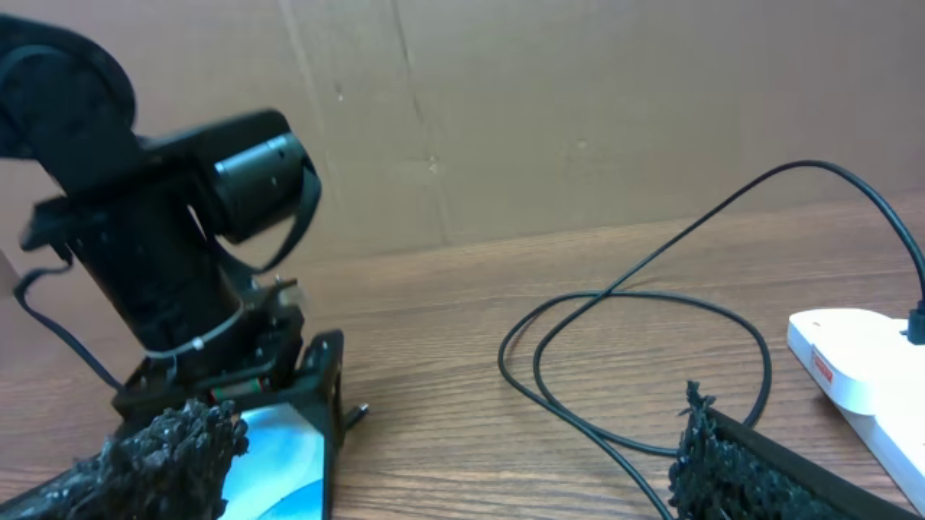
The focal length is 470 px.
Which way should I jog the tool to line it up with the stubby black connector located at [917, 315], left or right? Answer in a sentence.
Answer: Relative to the end effector, the stubby black connector located at [917, 315] falls on the right.
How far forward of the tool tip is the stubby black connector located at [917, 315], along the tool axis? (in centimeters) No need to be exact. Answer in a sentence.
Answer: The stubby black connector located at [917, 315] lies ahead of the gripper tips, along the gripper axis, by 16 cm.
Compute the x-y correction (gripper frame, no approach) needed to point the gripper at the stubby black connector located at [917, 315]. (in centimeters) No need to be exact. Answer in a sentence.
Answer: Aligning the claw with the stubby black connector located at [917, 315] in the gripper's frame takes 26 cm right and 7 cm down.
